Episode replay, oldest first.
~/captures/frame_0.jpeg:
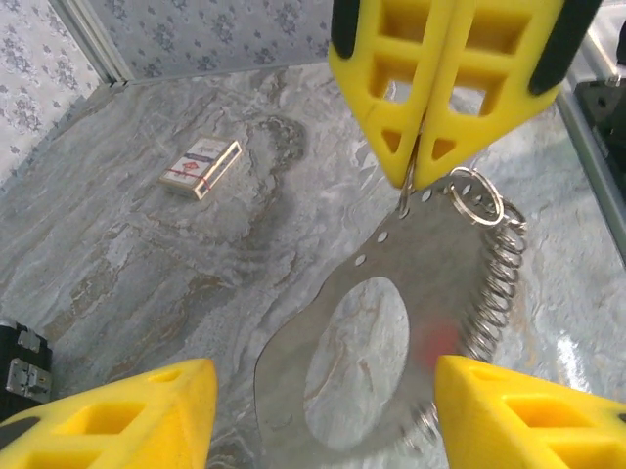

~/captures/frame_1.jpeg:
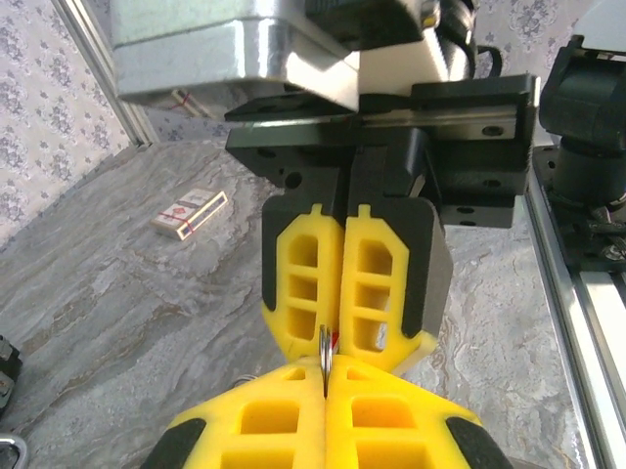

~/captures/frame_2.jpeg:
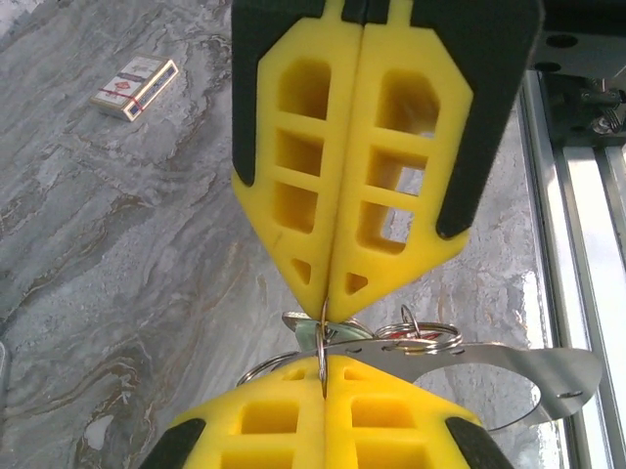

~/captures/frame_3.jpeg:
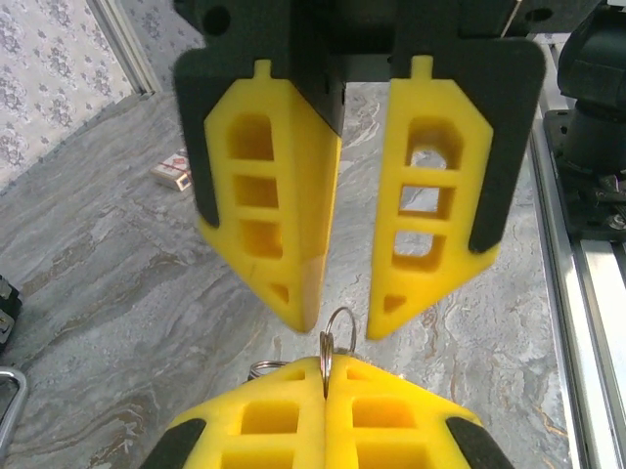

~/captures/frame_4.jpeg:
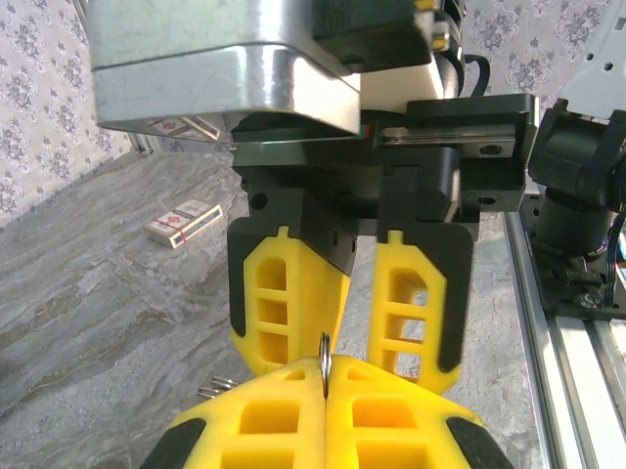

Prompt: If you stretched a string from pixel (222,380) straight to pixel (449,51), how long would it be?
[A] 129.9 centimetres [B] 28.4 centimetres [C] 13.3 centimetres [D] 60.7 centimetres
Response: B

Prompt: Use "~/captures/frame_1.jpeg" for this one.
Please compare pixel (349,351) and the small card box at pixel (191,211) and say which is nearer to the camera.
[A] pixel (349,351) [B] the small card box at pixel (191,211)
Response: A

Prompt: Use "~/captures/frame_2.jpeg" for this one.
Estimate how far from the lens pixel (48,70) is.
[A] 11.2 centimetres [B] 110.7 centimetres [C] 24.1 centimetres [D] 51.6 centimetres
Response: D

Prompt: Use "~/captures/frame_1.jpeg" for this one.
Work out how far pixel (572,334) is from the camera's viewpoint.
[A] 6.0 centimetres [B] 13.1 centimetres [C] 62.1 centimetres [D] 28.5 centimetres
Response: D

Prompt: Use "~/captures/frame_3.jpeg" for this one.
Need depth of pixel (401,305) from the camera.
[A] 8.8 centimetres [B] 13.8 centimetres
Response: A

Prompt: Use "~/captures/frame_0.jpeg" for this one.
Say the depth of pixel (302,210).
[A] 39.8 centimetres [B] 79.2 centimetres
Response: A

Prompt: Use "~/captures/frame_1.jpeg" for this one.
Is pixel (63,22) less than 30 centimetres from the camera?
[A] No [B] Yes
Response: A

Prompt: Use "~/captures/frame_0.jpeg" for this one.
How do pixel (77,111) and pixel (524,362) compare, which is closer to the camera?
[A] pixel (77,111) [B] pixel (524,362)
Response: B

